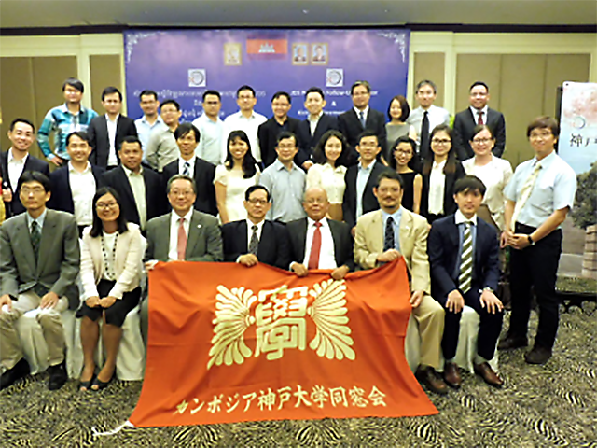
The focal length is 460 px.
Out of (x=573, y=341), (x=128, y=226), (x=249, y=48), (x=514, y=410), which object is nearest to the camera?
(x=514, y=410)

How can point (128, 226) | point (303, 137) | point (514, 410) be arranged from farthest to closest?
point (303, 137) → point (128, 226) → point (514, 410)

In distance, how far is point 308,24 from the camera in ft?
22.7

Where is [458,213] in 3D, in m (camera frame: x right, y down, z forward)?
(1.07, -0.07, 3.08)

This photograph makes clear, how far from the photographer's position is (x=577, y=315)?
4.21 metres

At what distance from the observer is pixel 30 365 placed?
303 centimetres

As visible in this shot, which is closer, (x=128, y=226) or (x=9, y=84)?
(x=128, y=226)

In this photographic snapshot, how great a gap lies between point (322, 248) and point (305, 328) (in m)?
0.66

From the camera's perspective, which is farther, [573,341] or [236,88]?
[236,88]

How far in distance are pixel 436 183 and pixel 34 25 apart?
6.63 metres

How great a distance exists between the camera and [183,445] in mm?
2238

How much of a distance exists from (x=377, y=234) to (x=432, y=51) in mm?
4904

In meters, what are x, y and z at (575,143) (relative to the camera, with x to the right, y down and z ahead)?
(3.13, -0.91, 5.22)

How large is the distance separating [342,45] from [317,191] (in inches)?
167

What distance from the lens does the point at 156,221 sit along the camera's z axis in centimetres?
313

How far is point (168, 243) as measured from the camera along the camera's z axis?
3.10m

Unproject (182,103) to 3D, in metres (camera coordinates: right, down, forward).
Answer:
(-1.69, -1.76, 6.72)

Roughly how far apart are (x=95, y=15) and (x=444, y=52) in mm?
5094

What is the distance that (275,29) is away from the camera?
21.8 ft

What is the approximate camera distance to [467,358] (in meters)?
3.02

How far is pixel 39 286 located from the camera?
9.98 ft

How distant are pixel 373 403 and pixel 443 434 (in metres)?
0.38
